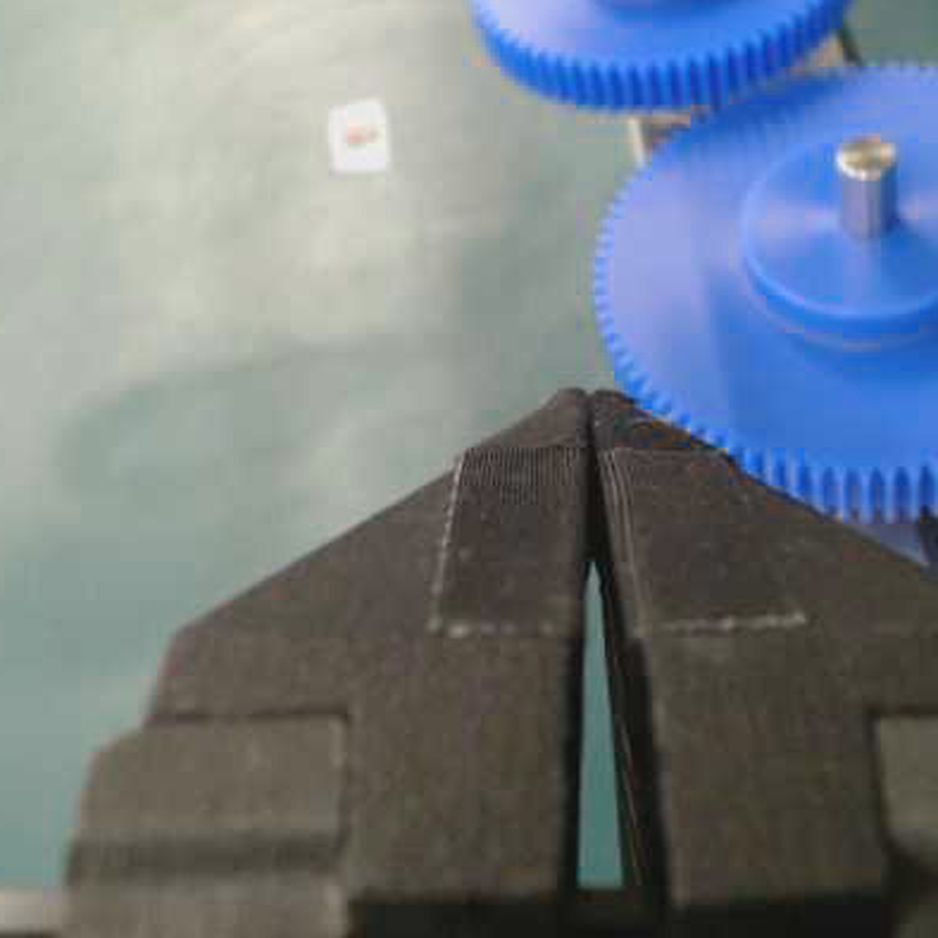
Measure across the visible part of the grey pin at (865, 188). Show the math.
Actual span ≈ 2.1 cm
Edges: (865, 136), (865, 239)
Apparent span = 239 − 136 = 103 px
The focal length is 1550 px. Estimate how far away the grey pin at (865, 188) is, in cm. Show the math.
Depth = focal length × actual span ÷ apparent span = 1550 × 2.1 ÷ 103 = 31.6 cm
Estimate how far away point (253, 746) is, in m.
0.080
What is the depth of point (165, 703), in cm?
8.2
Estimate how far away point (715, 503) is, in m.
0.120
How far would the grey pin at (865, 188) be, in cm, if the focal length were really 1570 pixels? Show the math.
Depth = focal length × actual span ÷ apparent span = 1570 × 2.1 ÷ 103 = 32.0 cm
